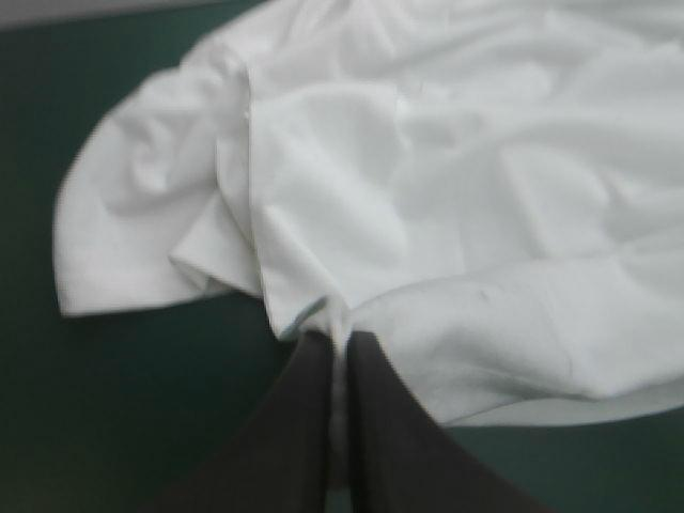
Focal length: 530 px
Between pixel <322, 445> and pixel <49, 387>, which is further from where the shot was taken?
pixel <49, 387>

I need to know: is the T-shirt at pixel <449, 182> over 20 cm from the camera? True or false?
true

Any idea how far the T-shirt at pixel <449, 182> is from pixel <29, 257>? Round it.
21 cm

Depth ordering question: pixel <266, 422> in front of pixel <548, 83> relative to the camera? True or false?
true

Estimate the distance that separates pixel <266, 422> and pixel <49, 387>. Round it.
21 cm

What's the straight distance from pixel <548, 83> over to pixel <56, 297>? Round it.
28 cm

